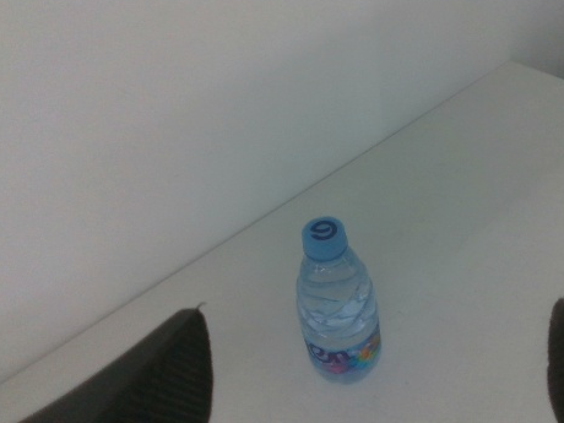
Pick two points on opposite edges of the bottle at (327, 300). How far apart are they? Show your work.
Actual span: about 5.9 cm
Edge pixels: (298, 306), (373, 293)
Span in pixels = sqrt((373 - 298)^2 + (306 - 293)^2) = 76 px
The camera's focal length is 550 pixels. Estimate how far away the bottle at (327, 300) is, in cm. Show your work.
Distance from the camera = focal length * actual span / span in pixels = 550 * 5.9 / 76 = 42.7 cm
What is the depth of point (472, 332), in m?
0.54
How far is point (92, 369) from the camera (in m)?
0.55
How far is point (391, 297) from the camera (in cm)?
58.5
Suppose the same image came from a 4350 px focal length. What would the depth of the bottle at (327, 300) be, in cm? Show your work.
Distance from the camera = focal length * actual span / span in pixels = 4350 * 5.9 / 76 = 337.7 cm
